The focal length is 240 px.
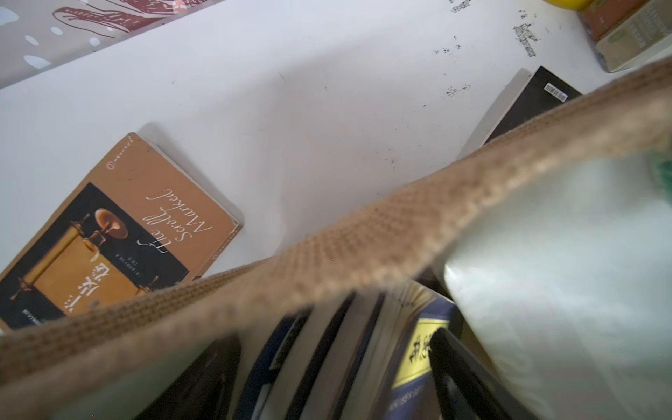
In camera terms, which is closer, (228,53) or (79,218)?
(79,218)

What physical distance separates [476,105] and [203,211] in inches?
13.16

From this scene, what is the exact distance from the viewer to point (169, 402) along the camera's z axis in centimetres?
6.1

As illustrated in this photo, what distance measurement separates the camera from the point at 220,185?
10.53 inches

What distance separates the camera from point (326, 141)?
0.276 m

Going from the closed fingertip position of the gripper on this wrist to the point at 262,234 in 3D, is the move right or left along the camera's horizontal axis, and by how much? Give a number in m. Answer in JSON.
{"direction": "left", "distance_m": 0.078}

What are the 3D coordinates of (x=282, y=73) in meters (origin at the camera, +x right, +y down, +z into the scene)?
(-0.064, -0.153, 0.292)

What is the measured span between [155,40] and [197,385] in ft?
1.285

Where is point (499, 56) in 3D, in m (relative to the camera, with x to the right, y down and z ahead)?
(0.209, -0.177, 0.298)

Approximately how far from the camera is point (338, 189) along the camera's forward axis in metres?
0.265

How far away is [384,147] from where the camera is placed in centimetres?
27.5

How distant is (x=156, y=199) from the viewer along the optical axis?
0.244 m

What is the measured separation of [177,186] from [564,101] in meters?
0.435

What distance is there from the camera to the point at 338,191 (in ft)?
0.869

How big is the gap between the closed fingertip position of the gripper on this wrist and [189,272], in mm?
205

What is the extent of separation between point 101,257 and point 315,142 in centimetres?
24.5

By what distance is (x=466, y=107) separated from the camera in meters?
0.285

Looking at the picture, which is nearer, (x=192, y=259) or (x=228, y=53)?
(x=192, y=259)

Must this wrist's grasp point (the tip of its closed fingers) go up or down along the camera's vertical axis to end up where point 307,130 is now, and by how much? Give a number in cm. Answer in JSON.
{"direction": "up", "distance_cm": 13.4}

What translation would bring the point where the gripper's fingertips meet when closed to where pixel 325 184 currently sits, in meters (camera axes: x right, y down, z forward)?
(-0.010, -0.073, 0.171)

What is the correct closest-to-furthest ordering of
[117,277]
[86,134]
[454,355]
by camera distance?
[454,355], [117,277], [86,134]

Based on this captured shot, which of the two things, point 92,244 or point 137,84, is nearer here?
point 92,244

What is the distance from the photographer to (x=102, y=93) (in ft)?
0.950

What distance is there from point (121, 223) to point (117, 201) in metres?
0.021

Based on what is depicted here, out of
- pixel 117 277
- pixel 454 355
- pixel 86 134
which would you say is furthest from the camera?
pixel 86 134

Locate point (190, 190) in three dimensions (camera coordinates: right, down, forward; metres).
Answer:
(-0.151, -0.015, 0.248)

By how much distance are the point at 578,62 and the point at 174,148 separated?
1.665ft
